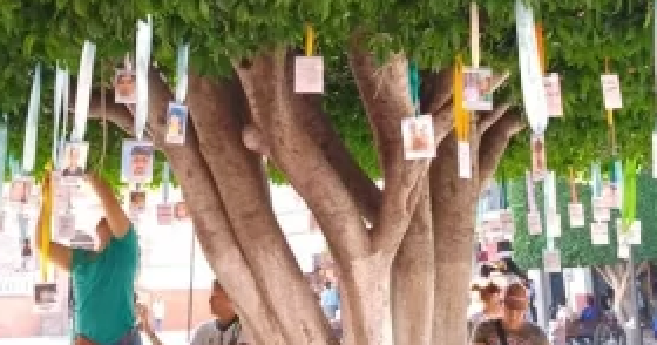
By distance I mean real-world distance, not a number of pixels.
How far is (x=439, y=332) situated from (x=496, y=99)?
1288 mm

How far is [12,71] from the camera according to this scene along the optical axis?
4353 millimetres

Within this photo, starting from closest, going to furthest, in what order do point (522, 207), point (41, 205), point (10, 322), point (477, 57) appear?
point (477, 57), point (41, 205), point (522, 207), point (10, 322)

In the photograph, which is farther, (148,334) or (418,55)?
(148,334)

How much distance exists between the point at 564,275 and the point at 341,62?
27529 millimetres

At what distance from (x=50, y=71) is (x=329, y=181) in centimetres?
165

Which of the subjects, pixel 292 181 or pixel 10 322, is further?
pixel 10 322

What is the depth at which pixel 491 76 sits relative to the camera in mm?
4597

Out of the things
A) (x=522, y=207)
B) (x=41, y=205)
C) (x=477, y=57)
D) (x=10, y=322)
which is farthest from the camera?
(x=10, y=322)

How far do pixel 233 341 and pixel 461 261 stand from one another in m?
1.74

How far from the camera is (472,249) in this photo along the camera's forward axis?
5530 millimetres

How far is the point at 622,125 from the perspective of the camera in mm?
6415

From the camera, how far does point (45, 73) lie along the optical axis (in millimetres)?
5347

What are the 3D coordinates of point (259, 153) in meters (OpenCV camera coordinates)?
(-0.36, -0.10, 5.14)

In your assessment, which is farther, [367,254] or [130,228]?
[130,228]

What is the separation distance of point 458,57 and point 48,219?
7.71 ft

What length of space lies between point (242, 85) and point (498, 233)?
2.79 m

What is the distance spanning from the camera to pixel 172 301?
4424 centimetres

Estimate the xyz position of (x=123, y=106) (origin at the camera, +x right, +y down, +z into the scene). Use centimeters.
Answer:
(-109, -35, 526)

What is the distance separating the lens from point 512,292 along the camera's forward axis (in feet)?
22.3

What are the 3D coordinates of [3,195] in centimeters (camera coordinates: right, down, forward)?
(-185, 13, 566)

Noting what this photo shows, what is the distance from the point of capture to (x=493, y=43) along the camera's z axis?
15.1ft

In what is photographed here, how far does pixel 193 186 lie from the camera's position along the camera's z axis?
5.01 metres
